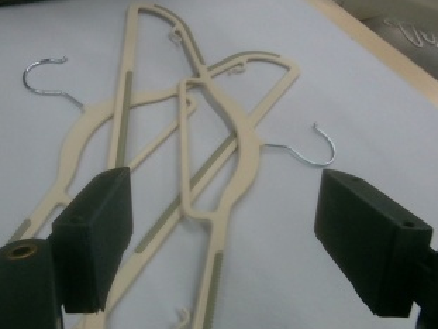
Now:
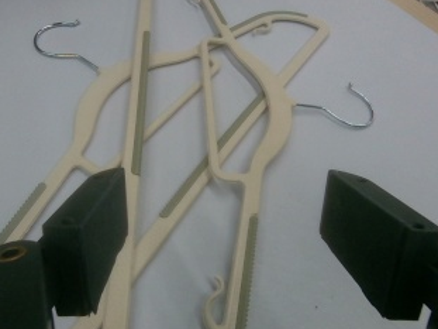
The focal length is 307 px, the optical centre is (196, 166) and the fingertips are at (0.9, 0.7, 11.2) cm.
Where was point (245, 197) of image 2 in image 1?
[212, 234]
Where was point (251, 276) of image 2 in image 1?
[214, 308]
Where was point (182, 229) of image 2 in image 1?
[155, 263]
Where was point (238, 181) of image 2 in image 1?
[207, 219]
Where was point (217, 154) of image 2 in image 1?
[189, 192]
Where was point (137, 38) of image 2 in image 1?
[120, 76]
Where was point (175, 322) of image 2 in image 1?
out of view
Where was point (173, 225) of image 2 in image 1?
[147, 259]
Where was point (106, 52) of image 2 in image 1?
[91, 90]
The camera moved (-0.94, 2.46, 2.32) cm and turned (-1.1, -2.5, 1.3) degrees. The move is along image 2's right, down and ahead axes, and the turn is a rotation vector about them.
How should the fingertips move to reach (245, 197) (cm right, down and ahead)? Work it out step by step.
Same point in image 1: (212, 234)
Lens distortion: small
Corrected for the turn = (212, 234) rotated by (1.1, 2.5, -1.3) degrees = (227, 228)
Shift in y = 228 − 197 = 31 px
Pixels from centre = 228 − 166 = 62 px
Depth = (focal length × move down − pixels from centre × move ahead) ÷ shift = (307 × 2.46 − 62 × 2.32) ÷ 31 = (755.22 − 143.84) ÷ 31 = 611.38 ÷ 31 = 19.7 cm
Right of the camera = (x − centre x) × depth ÷ focal length = (245 − 196) × 19.7 ÷ 307 = 3.1 cm
Down from the camera = (y − centre y) × depth ÷ focal length = (197 − 166) × 19.7 ÷ 307 = 2.0 cm
From the fingertips = (right, down, depth) − fingertips = (3.1, 2.0, 19.7) − (0.9, 0.7, 11.2) = (2.2, 1.3, 8.5) cm
Would the fingertips close on that exact spot? no
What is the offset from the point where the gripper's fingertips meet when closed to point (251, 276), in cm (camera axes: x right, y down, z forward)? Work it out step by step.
Same point in image 1: (214, 308)
Lens distortion: small
Corrected for the turn = (214, 308) rotated by (1.1, 2.5, -1.3) degrees = (230, 301)
Shift in y = 301 − 276 = 25 px
Pixels from centre = 301 − 166 = 135 px
Depth = (focal length × move down − pixels from centre × move ahead) ÷ shift = (307 × 2.46 − 135 × 2.32) ÷ 25 = (755.22 − 313.2) ÷ 25 = 442.02 ÷ 25 = 17.7 cm
Right of the camera = (x − centre x) × depth ÷ focal length = (251 − 196) × 17.7 ÷ 307 = 3.2 cm
Down from the camera = (y − centre y) × depth ÷ focal length = (276 − 166) × 17.7 ÷ 307 = 6.3 cm
From the fingertips = (right, down, depth) − fingertips = (3.2, 6.3, 17.7) − (0.9, 0.7, 11.2) = (2.3, 5.6, 6.5) cm
Would the fingertips close on that exact spot? no
